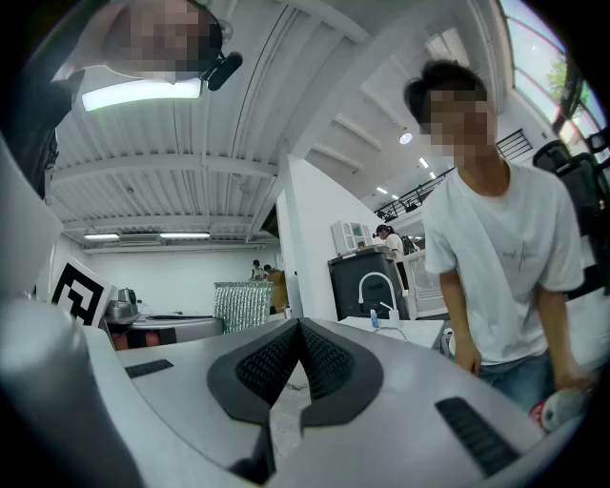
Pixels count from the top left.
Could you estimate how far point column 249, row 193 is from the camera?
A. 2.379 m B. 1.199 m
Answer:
A. 2.379 m
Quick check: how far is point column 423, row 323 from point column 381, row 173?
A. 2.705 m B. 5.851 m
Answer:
B. 5.851 m
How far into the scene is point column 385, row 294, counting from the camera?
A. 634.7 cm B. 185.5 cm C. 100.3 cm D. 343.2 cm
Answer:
C. 100.3 cm
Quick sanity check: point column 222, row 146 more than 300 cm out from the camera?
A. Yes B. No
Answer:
B. No
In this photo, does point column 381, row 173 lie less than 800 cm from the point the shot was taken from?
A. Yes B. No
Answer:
A. Yes
